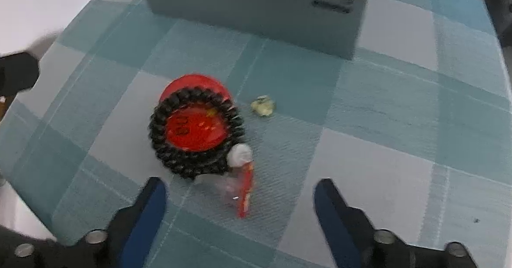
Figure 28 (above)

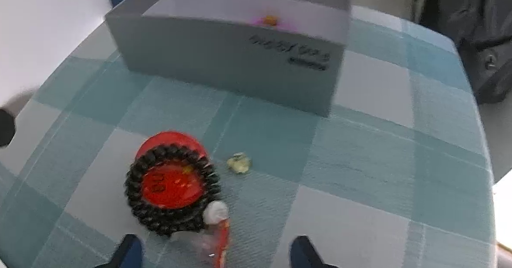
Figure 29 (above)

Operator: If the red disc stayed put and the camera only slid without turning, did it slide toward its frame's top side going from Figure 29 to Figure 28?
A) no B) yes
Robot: A
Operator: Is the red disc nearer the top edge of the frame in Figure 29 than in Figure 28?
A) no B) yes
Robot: A
